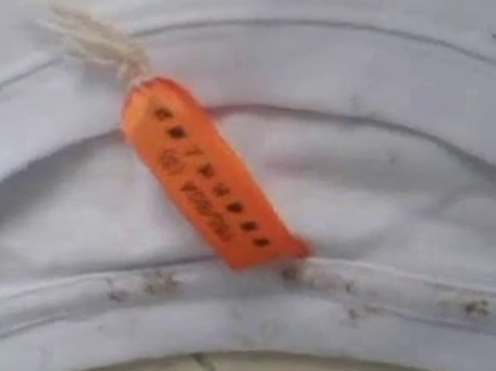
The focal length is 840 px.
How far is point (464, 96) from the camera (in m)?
0.155
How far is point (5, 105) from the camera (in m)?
0.174
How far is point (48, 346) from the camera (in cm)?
19.5
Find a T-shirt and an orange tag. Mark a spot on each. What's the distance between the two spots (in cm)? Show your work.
T-shirt: at (479, 19), depth ≈ 15.2 cm
Orange tag: at (171, 130), depth ≈ 15.7 cm
Difference in the image plane ≈ 5.9 cm
Depth difference = 15.7 - 15.2 = 0.5 cm
Total distance = sqrt(difference in the image plane^2 + depth difference^2) = sqrt(5.9^2 + 0.5^2) = 5.9 cm
